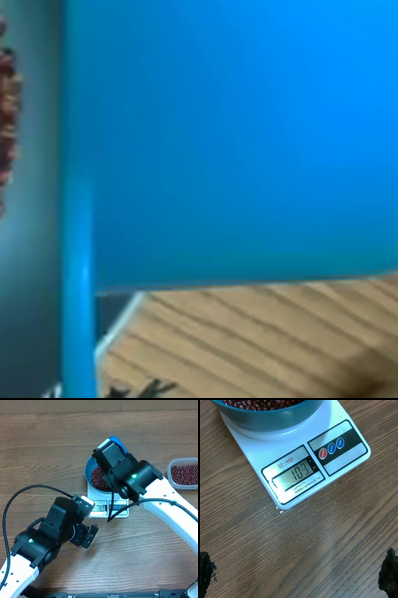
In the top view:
How far from the camera would you say the point at (141, 330) is? Round it. Don't use digits.
Answer: Thirty-two centimetres
Can you tell me whether the point at (9, 361) or the point at (289, 303) is closer to the camera?
Answer: The point at (9, 361)
Who's closer to the camera, the point at (1, 251) or the point at (141, 319)?
Answer: The point at (1, 251)
I'd like the distance from the camera to the point at (31, 23). Round it. Don't use digits.
Answer: Twenty-five centimetres
What is the distance between the camera and the point at (51, 289)? Round it. Don't use digits.
Answer: Twenty-three centimetres
How much is the distance from the point at (141, 330) to the point at (31, 23)? Round it. Don't use digits.
Answer: Thirteen centimetres
